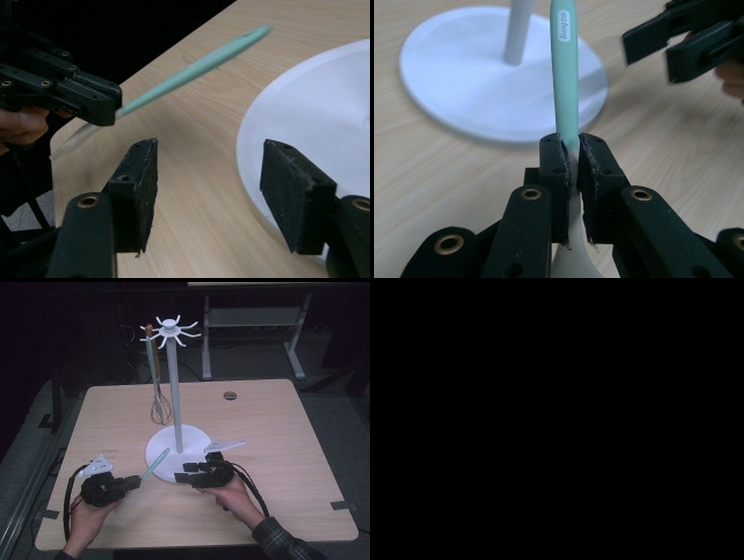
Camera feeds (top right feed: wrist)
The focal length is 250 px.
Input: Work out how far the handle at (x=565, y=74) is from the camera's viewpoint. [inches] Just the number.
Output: 4.4
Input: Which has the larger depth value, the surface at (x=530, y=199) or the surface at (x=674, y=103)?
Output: surface at (x=674, y=103)
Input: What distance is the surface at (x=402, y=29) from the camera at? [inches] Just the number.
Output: 10.4
